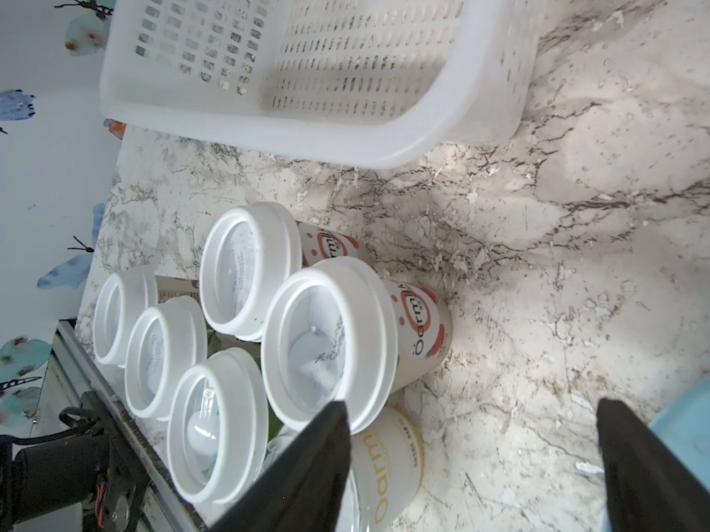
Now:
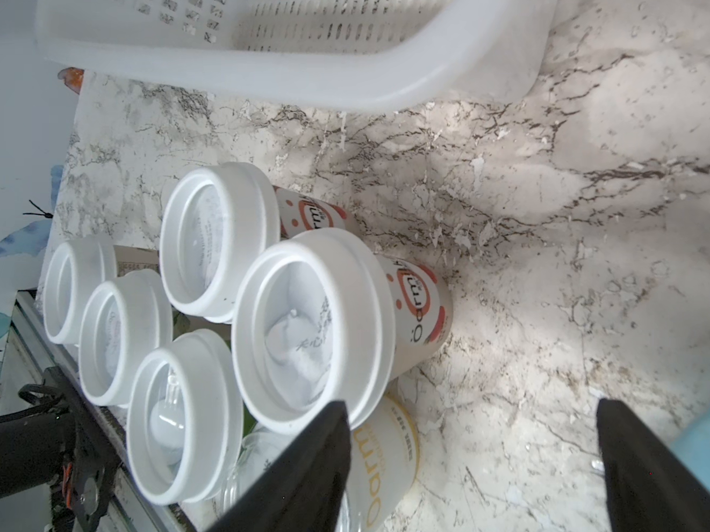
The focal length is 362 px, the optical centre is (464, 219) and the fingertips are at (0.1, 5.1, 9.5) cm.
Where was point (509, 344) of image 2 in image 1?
[502, 357]
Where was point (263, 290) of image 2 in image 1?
[288, 311]
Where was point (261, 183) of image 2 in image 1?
[286, 219]
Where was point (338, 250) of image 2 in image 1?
[350, 275]
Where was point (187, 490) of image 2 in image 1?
[218, 491]
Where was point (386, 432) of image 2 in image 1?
[393, 439]
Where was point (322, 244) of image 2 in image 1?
[337, 270]
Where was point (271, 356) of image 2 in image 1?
[294, 368]
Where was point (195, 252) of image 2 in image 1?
[229, 280]
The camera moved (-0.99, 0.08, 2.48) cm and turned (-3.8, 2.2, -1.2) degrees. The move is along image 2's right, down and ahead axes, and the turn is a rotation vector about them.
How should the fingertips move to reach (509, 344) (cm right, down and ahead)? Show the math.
Same point in image 1: (502, 357)
Lens distortion: small
Without the rotation = (502, 357) rotated by (3.8, -2.2, 1.2) degrees = (485, 330)
Disparity in x = 485 − 509 = -24 px
Pixels from centre = 485 − 464 = 21 px
Depth = (focal length × move right − pixels from centre × move ahead) / disparity = (362 × (-0.99) − 21 × 2.48) / (-24) = (-358.38 − 52.08) / (-24) = -410.46 / (-24) = 17.1 cm
Right of the camera ≈ 2.2 cm
Down from the camera ≈ 5.5 cm
From the fingertips = (right, down, depth) − fingertips = (2.2, 5.5, 17.1) − (0.1, 5.1, 9.5) = (2.1, 0.4, 7.6) cm
Between the fingers? no
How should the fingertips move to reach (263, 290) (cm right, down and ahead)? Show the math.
Same point in image 1: (288, 311)
Lens distortion: small
Without the rotation = (288, 311) rotated by (3.8, -2.2, 1.2) degrees = (271, 284)
Disparity in x = 271 − 263 = 8 px, too small to triangulate
Estimated depth ≈ 14.3 cm
Right of the camera ≈ -7.9 cm
Down from the camera ≈ 2.6 cm
From the fingertips = (right, down, depth) − fingertips = (-7.9, 2.6, 14.3) − (0.1, 5.1, 9.5) = (-8.0, -2.5, 4.8) cm
Between the fingers? no
